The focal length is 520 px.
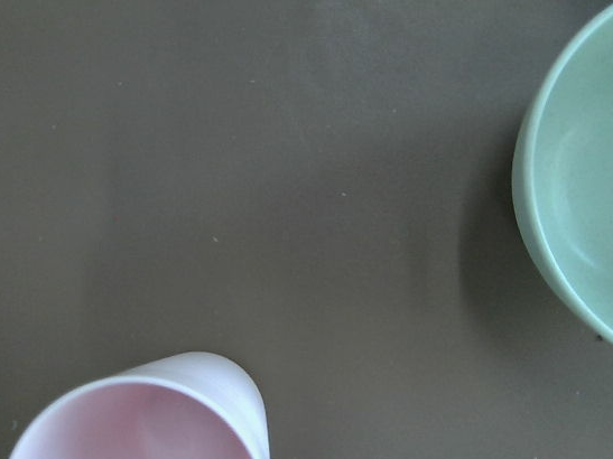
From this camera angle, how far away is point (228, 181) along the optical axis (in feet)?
0.742

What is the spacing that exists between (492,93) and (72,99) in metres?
0.185

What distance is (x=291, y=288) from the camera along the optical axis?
22.5 cm

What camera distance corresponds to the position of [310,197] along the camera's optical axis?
8.88 inches

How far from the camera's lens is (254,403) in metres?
0.202

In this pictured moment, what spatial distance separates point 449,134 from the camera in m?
0.225

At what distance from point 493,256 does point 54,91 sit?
206mm

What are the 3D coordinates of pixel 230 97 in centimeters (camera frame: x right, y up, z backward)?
(-3.4, 5.8, -22.7)

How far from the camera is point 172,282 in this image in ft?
0.741

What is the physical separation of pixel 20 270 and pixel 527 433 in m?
0.231

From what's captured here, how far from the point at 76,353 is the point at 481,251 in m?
0.181

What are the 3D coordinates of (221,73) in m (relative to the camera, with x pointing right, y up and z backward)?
(-0.038, 0.069, -0.227)

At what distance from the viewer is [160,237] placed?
226mm

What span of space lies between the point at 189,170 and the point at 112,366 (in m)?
0.092

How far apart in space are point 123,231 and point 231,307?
0.058 meters

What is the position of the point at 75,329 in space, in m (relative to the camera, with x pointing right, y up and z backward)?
(-0.101, -0.044, -0.226)

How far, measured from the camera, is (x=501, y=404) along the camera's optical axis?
0.223 meters

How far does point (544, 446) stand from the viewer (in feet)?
0.730
